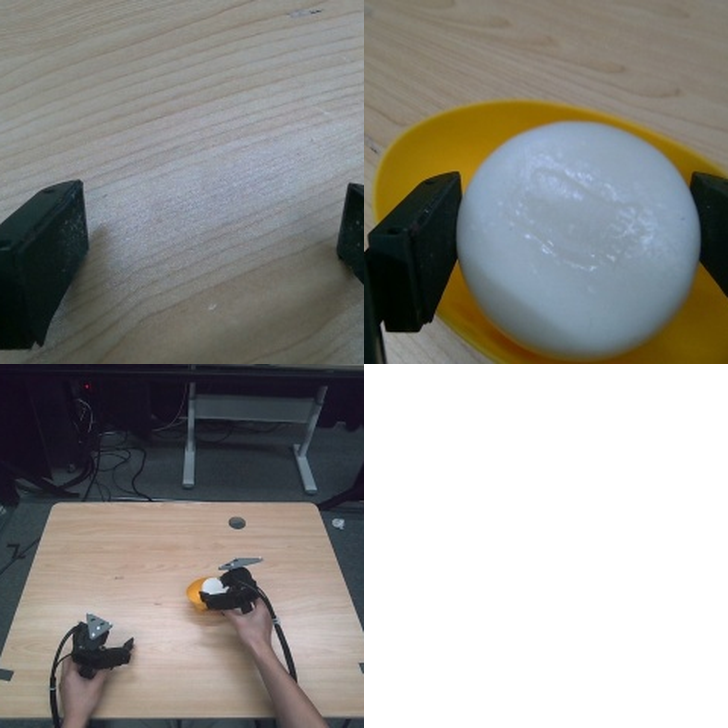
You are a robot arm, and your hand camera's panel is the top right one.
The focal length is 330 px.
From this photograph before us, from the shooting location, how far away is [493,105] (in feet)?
0.373

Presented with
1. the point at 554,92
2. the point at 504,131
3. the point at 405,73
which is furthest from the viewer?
the point at 405,73

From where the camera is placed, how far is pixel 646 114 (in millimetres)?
171

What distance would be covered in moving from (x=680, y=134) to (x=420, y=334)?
0.149m

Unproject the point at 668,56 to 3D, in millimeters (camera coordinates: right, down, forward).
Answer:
(70, -71, 187)

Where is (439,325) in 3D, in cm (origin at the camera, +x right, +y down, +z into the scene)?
(-4.4, 5.9, 13.5)

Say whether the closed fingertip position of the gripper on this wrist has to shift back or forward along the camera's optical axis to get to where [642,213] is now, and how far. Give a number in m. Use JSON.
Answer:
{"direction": "back", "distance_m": 0.041}

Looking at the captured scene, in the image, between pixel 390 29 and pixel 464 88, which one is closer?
pixel 464 88

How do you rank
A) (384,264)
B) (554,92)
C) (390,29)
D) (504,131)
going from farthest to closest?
(390,29) > (554,92) > (504,131) > (384,264)

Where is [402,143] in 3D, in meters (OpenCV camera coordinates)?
(-0.048, -0.013, 0.111)

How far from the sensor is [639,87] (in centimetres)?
17.9

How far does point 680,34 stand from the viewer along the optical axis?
7.62 inches

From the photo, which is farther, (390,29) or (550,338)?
(390,29)

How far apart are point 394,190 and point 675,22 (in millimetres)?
186

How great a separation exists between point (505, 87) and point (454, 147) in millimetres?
83

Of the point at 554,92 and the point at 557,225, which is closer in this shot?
the point at 557,225

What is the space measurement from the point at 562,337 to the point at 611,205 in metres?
0.029

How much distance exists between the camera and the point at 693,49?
187mm

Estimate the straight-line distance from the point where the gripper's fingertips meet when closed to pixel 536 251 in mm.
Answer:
44

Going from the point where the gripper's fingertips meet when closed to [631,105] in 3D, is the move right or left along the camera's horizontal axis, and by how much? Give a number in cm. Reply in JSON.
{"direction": "right", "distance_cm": 3.6}

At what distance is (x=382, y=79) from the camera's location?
0.205 meters

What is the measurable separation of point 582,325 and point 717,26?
0.199 metres

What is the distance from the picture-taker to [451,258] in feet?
0.268

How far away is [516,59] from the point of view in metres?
0.199

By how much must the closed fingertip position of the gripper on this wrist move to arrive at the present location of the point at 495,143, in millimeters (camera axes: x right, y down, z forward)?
(-28, -21, 9)

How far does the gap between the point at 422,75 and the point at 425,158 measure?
11.0 cm

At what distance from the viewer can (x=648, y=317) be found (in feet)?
0.218
